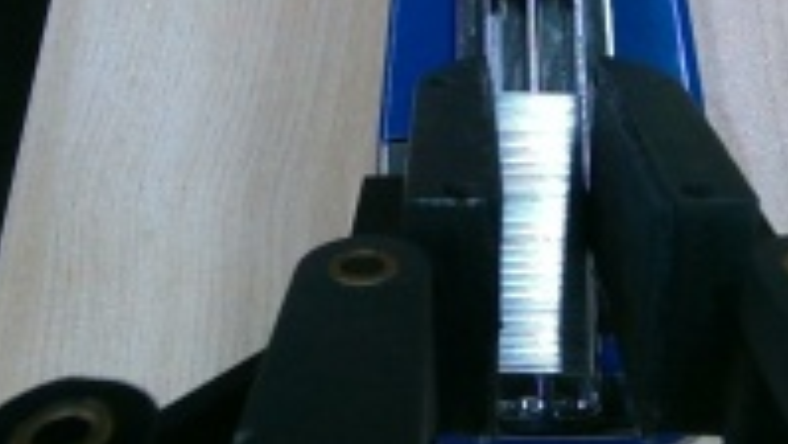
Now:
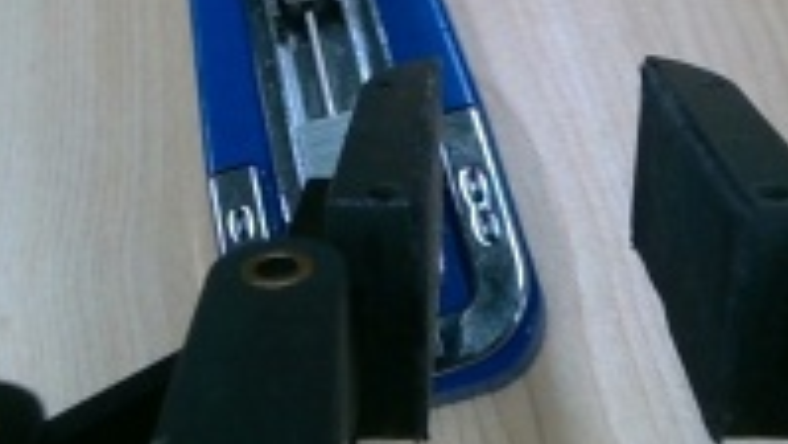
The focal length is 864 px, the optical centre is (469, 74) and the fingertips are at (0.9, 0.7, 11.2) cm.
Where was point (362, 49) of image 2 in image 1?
[583, 40]
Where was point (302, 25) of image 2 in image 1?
out of view
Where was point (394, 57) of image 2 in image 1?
[617, 53]
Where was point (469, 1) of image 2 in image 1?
out of view
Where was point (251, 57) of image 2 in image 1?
[455, 13]
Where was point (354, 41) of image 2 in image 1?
[576, 30]
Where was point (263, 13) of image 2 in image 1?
out of view
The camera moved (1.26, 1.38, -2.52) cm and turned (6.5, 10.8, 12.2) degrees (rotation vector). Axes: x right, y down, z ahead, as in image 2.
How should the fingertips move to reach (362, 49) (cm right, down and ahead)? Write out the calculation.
Same point in image 1: (583, 40)
Lens distortion: small
With the camera's turn undone = (583, 40) rotated by (-6.5, -10.8, -12.2) degrees = (421, 132)
Disparity in y = 132 - 49 = 83 px
Pixels from centre = 132 - 74 = 58 px
Depth = (focal length · move down - pixels from centre · move ahead) / disparity = (864 · 1.38 - 58 · (-2.52)) / 83 = (1192.32 - (-146.16)) / 83 = 1338.48 / 83 = 16.1 cm
Right of the camera = (x - centre x) · depth / focal length = (362 - 469) · 16.1 / 864 = -2.0 cm
Down from the camera = (y - centre y) · depth / focal length = (49 - 74) · 16.1 / 864 = -0.5 cm
From the fingertips = (right, down, depth) - fingertips = (-2.0, -0.5, 16.1) - (0.9, 0.7, 11.2) = (-2.9, -1.2, 4.9) cm
Would the fingertips close on that exact spot? no
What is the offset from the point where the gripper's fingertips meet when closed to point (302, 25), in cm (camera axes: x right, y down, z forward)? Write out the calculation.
Same point in image 1: out of view, so can't triangulate
Estimated depth ≈ 16.0 cm
Right of the camera = (x - centre x) · depth / focal length = (302 - 469) · 16.0 / 864 = -3.1 cm
Down from the camera = (y - centre y) · depth / focal length = (25 - 74) · 16.0 / 864 = -0.9 cm
From the fingertips = (right, down, depth) - fingertips = (-3.1, -0.9, 16.0) - (0.9, 0.7, 11.2) = (-4.0, -1.6, 4.8) cm
Would the fingertips close on that exact spot? no
